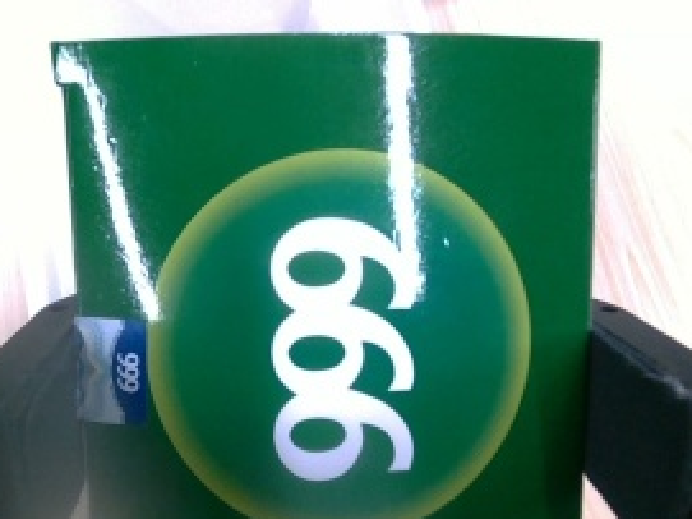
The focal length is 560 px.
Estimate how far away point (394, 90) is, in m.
0.074
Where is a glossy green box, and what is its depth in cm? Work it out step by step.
Position in the image: (333, 182)
Endpoints: (81, 310), (589, 314)
Size in pixels = √((589 − 81)² + (314 − 310)²) = 508 px
Actual size ≈ 7.3 cm
Depth = focal length × actual size / size in pixels = 560 × 7.3 / 508 = 8.0 cm
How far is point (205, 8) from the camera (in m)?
0.334
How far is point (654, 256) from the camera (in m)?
0.359
